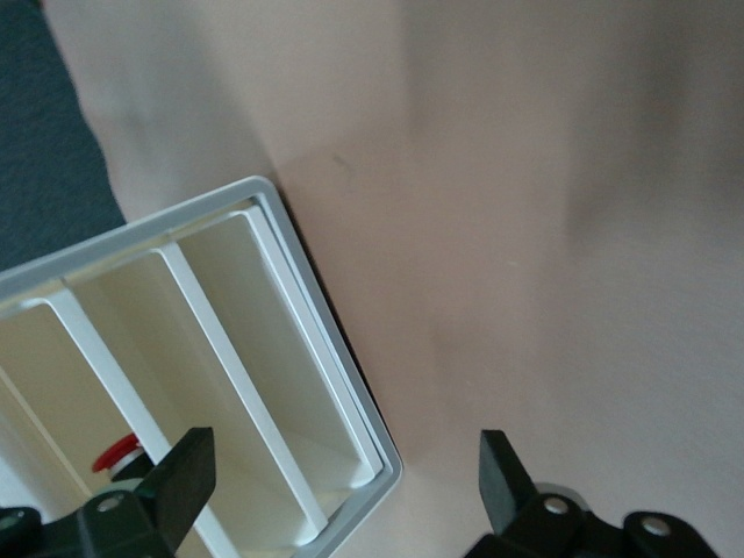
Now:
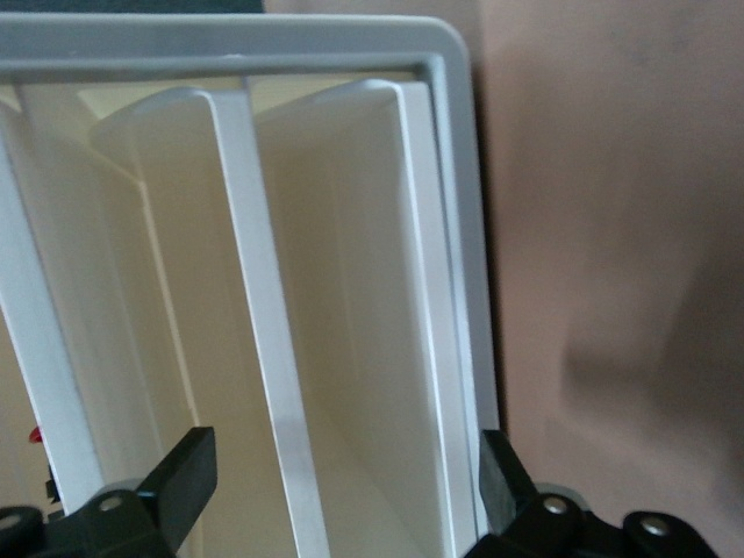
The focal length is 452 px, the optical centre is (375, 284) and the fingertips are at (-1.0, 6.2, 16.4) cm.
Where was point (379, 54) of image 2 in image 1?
[229, 203]
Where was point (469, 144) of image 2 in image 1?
[289, 228]
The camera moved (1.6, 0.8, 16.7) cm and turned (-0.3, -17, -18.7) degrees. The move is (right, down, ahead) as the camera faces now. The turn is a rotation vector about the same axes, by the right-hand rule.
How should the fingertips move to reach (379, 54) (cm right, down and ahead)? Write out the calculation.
Same point in image 1: (229, 203)
Lens distortion: small
With the camera's turn undone = (229, 203) rotated by (0.3, 17, 18.7) degrees = (398, 184)
Shift in y = 184 − 54 = 130 px
Pixels from centre = 184 − 284 = -100 px
Depth = (focal length × move down − pixels from centre × move ahead) / shift = (452 × 0.8 − (-100) × 16.7) / 130 = (361.6 − (-1670)) / 130 = 2031.6 / 130 = 15.6 cm
Right of the camera = (x − centre x) × depth / focal length = (379 − 375) × 15.6 / 452 = 0.1 cm
Down from the camera = (y − centre y) × depth / focal length = (54 − 284) × 15.6 / 452 = -7.9 cm
From the fingertips = (right, down, depth) − fingertips = (0.1, -7.9, 15.6) − (-1.0, 6.2, 16.4) = (1.1, -14.1, -0.8) cm
Would closing now pinch that exact spot? no
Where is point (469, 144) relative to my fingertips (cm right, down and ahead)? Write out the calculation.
Same point in image 1: (289, 228)
Lens distortion: small
With the camera's turn undone = (289, 228) rotated by (0.3, 17, 18.7) degrees = (445, 223)
Shift in y = 223 − 144 = 79 px
Pixels from centre = 223 − 284 = -61 px
Depth = (focal length × move down − pixels from centre × move ahead) / shift = (452 × 0.8 − (-61) × 16.7) / 79 = (361.6 − (-1018.7)) / 79 = 1380.3 / 79 = 17.5 cm
Right of the camera = (x − centre x) × depth / focal length = (469 − 375) × 17.5 / 452 = 3.6 cm
Down from the camera = (y − centre y) × depth / focal length = (144 − 284) × 17.5 / 452 = -5.4 cm
From the fingertips = (right, down, depth) − fingertips = (3.6, -5.4, 17.5) − (-1.0, 6.2, 16.4) = (4.6, -11.6, 1.1) cm
Would closing now pinch that exact spot? no
